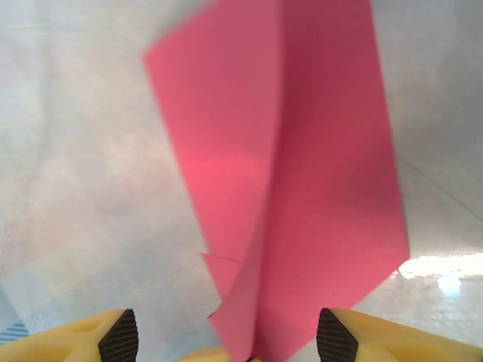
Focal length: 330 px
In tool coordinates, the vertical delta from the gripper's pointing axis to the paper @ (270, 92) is 6 cm up.
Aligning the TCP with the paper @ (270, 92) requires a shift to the right.
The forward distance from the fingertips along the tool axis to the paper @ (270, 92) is 6 cm.
